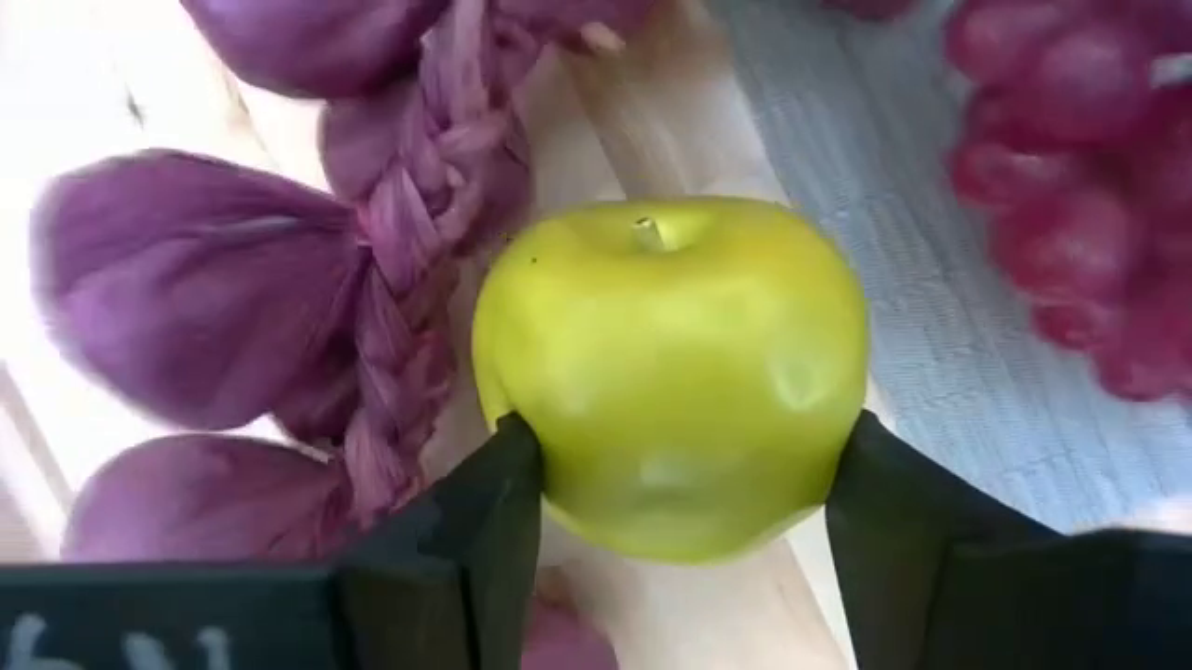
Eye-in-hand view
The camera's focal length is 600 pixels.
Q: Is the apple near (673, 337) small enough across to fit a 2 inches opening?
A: nope
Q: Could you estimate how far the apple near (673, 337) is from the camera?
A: around 0.088 meters
